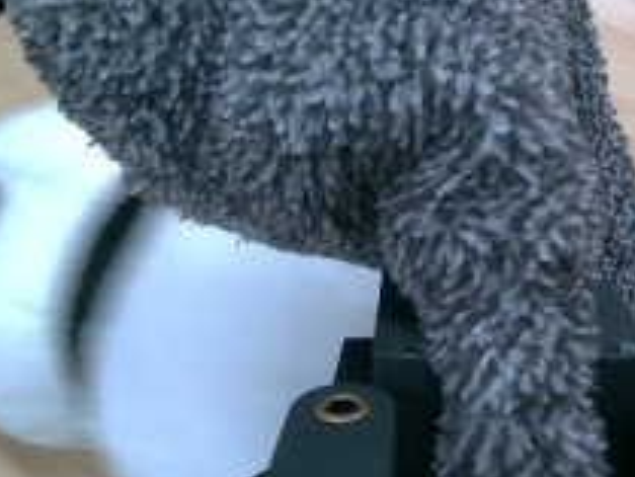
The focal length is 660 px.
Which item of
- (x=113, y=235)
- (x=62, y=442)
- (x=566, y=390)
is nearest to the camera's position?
(x=566, y=390)

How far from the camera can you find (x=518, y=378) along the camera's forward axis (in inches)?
2.68

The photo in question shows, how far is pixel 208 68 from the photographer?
0.272ft

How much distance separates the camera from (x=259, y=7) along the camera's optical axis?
79 mm

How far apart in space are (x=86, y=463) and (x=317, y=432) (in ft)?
0.796

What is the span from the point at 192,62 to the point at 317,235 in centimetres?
2.5

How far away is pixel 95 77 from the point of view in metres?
0.085

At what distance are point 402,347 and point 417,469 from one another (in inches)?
0.58

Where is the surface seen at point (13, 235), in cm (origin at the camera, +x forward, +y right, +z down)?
(23.6, -9.8, -0.1)

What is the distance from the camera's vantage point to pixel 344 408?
0.246ft

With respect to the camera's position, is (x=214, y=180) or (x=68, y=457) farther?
(x=68, y=457)

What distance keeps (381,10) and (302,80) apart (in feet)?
0.039

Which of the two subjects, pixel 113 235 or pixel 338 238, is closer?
pixel 338 238

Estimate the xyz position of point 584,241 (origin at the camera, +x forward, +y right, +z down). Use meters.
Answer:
(0.074, 0.031, 0.000)

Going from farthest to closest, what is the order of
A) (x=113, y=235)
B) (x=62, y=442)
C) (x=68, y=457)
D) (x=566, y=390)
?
(x=68, y=457)
(x=62, y=442)
(x=113, y=235)
(x=566, y=390)

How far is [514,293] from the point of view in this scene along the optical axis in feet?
0.232

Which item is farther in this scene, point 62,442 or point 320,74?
point 62,442

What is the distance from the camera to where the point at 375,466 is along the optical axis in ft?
0.203

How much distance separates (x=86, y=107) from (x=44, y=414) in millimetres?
185

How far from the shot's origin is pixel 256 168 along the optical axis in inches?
3.26

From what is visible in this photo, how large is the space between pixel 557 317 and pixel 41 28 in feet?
0.227

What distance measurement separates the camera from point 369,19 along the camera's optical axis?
7.4 centimetres

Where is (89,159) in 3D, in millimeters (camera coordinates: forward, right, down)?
(241, -75, -26)
